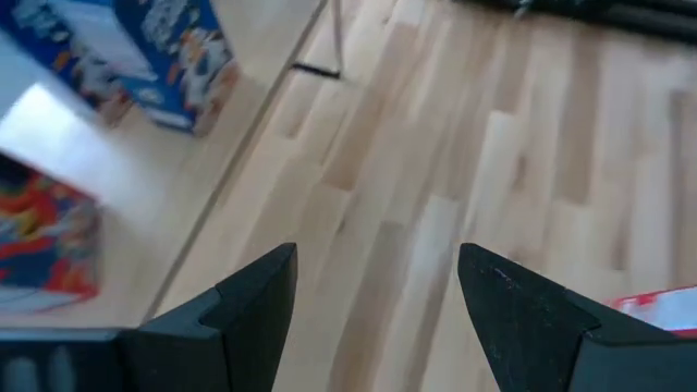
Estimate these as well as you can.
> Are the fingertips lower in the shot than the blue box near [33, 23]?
Yes.
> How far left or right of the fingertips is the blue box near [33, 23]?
The left-right offset of the blue box near [33, 23] with respect to the end effector is 7.6 inches left.
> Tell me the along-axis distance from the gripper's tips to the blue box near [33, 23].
Ignoring sideways offset, the blue box near [33, 23] is ahead of the fingertips along the tool axis by 5.0 inches.
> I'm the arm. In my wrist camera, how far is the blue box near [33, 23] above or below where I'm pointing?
Aligning the fingers with the blue box near [33, 23], as seen in the wrist camera, takes a vertical move of 3.2 inches up.
